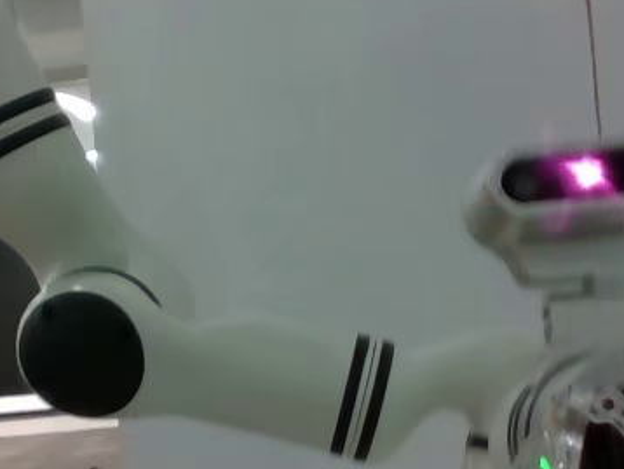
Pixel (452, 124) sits 79.4 cm from the camera.
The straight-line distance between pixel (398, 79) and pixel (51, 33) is 385.9 cm.
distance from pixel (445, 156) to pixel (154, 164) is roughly 22.5 cm
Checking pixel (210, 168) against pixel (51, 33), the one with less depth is pixel (210, 168).
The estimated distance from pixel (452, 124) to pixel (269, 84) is 14.2 cm.
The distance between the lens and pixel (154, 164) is 82.5 cm.
